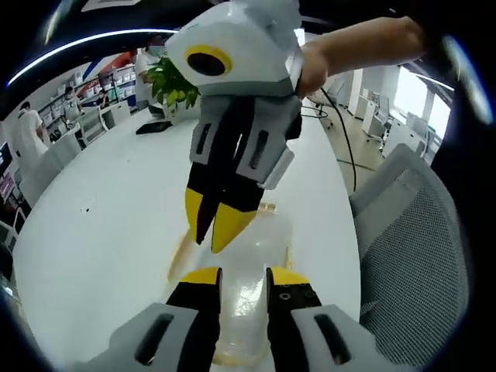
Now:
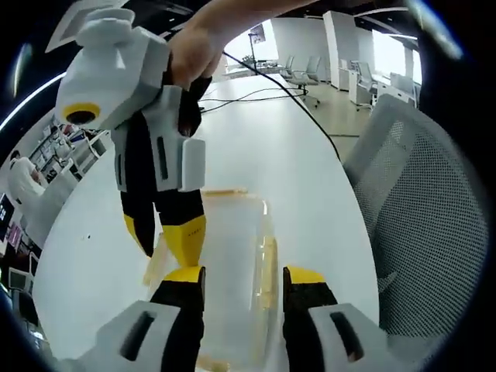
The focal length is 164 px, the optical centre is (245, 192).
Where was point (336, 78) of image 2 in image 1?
[354, 105]
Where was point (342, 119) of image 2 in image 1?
[351, 147]
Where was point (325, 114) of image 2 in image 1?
[336, 138]
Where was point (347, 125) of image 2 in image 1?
[355, 153]
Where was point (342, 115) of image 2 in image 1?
[351, 143]
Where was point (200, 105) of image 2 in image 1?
hidden
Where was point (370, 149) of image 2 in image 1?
[377, 189]
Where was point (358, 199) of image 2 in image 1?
[356, 230]
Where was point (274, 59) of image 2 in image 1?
hidden
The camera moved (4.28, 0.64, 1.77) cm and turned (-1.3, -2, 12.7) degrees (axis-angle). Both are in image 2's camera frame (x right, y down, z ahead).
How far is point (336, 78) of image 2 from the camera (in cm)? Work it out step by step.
In image 1: (354, 105)
Lens distortion: too large to triangulate
Depth by eye ≈ 321.8 cm
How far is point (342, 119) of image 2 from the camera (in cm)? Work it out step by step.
In image 1: (351, 147)
Lens distortion: too large to triangulate
Depth by eye ≈ 217.8 cm
